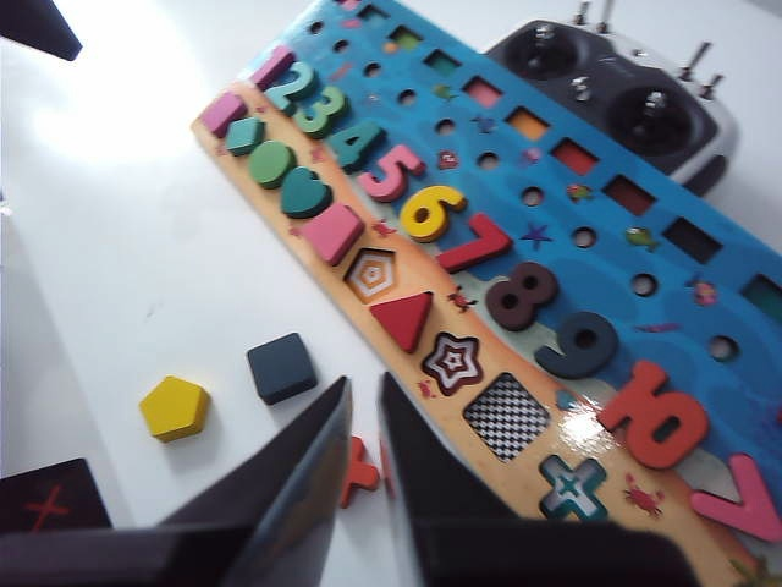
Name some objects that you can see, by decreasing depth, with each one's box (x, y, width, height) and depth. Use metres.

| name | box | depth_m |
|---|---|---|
| green circle block | [248, 141, 48, 47] | 0.379 |
| green heart block | [281, 166, 51, 53] | 0.358 |
| pink trapezoid block | [301, 203, 63, 62] | 0.341 |
| black remote controller | [488, 0, 250, 196] | 0.331 |
| yellow number six | [400, 186, 68, 56] | 0.331 |
| red triangle block | [369, 291, 64, 62] | 0.309 |
| yellow pentagon block | [139, 375, 71, 68] | 0.305 |
| red cross block | [340, 437, 40, 72] | 0.280 |
| colorful wooden puzzle board | [193, 0, 589, 586] | 0.278 |
| red number ten | [597, 361, 112, 109] | 0.253 |

